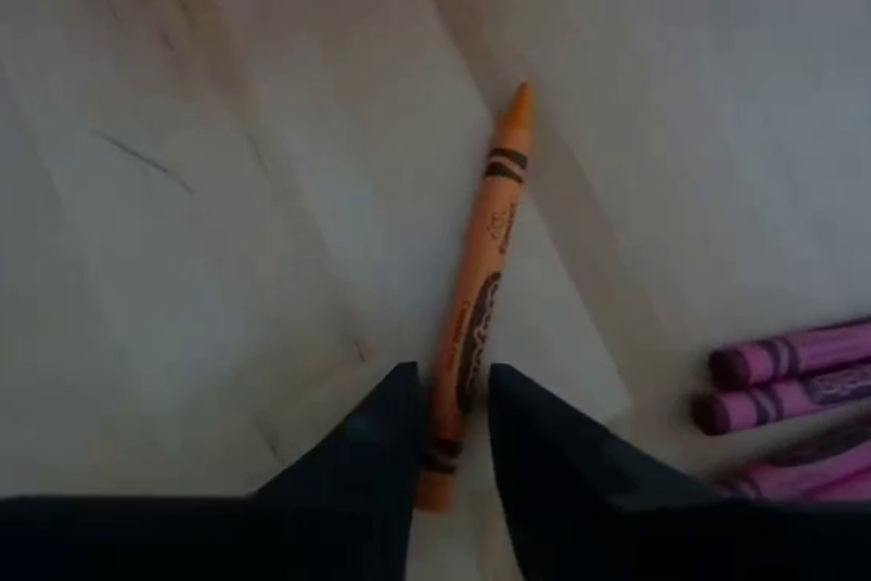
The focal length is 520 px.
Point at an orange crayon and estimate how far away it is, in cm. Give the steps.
Pixel: (465, 333)
Edges: (424, 509), (524, 84)
Size in the image = √((524 - 424)² + (509 - 84)²) = 437 px
Actual size ≈ 8.9 cm
Distance from the camera = focal length × actual size / size in the image = 520 × 8.9 / 437 = 10.6 cm
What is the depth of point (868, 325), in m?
0.109
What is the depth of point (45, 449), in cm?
9.6
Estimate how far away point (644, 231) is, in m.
0.111
